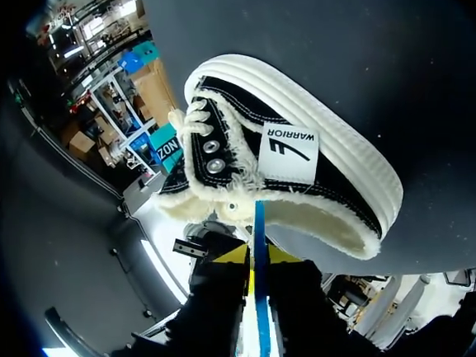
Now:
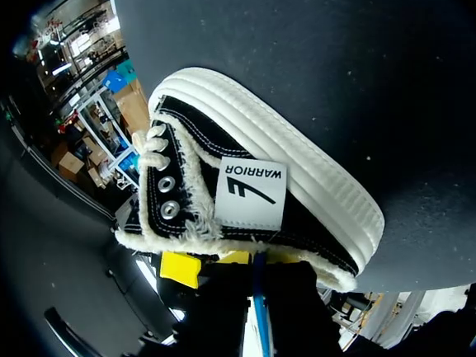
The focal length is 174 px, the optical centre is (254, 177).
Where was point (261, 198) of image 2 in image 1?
[298, 155]
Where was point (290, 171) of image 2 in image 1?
[321, 137]
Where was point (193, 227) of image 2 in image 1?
[239, 178]
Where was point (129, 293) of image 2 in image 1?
[132, 272]
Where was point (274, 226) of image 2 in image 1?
[308, 180]
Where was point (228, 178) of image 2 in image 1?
[270, 139]
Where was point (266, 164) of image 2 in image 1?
[302, 129]
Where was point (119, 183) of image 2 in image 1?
[129, 162]
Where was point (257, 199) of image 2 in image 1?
[295, 157]
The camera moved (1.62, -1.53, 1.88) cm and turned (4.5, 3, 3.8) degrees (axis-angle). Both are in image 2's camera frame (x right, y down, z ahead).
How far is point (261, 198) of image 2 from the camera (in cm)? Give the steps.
Match in image 1: (298, 155)
Lens distortion: small
With the camera's turn undone = (298, 155) rotated by (-4.5, -3, -3.8) degrees = (287, 166)
Shift in y = 166 − 198 = -32 px
Pixels from centre = 166 − 177 = -11 px
Depth = (focal length × move down − pixels from centre × move ahead) ÷ shift = (174 × (-1.53) − (-11) × 1.88) ÷ (-32) = (-266.22 − (-20.68)) ÷ (-32) = -245.54 ÷ (-32) = 7.7 cm
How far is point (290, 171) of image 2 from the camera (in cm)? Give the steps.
Match in image 1: (321, 137)
Lens distortion: too large to triangulate
Depth ≈ 8.6 cm
